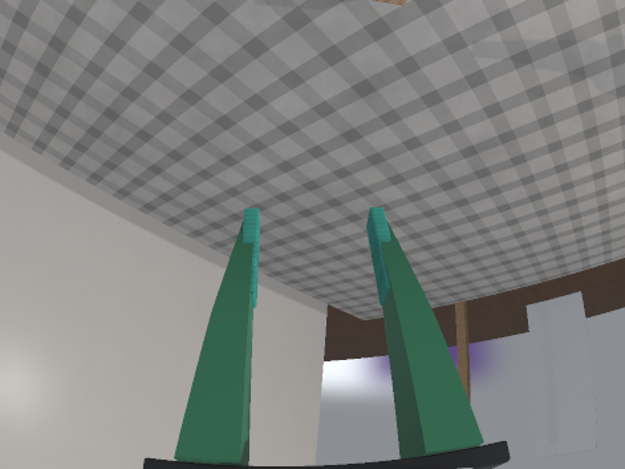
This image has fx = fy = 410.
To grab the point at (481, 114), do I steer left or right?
Right!
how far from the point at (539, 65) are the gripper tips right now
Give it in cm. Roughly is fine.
Approximately 22 centimetres.
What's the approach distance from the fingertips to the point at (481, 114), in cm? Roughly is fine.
Around 15 centimetres to go.
